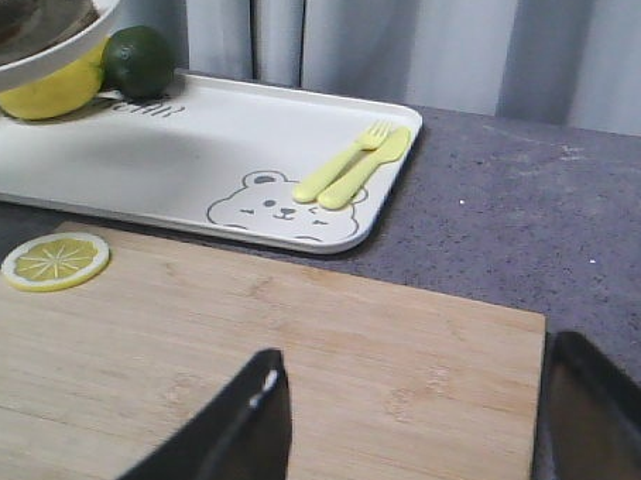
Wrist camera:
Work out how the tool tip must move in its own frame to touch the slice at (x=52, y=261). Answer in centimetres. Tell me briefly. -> Move 22 cm left, 11 cm down and 29 cm forward.
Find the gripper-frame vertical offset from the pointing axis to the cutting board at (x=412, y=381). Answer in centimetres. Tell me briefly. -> The gripper should go 14 cm down.
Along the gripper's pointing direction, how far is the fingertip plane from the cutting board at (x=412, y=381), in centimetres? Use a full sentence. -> Only counting the approach direction, the cutting board at (x=412, y=381) is forward of the fingertip plane by 21 cm.
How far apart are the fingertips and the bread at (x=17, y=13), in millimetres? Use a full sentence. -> The gap between the jaw tips and the bread at (x=17, y=13) is about 389 mm.
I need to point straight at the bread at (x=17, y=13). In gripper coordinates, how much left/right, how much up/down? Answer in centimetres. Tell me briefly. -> It's 23 cm left and 3 cm up.
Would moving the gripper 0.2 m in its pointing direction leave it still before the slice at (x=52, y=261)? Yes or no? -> yes
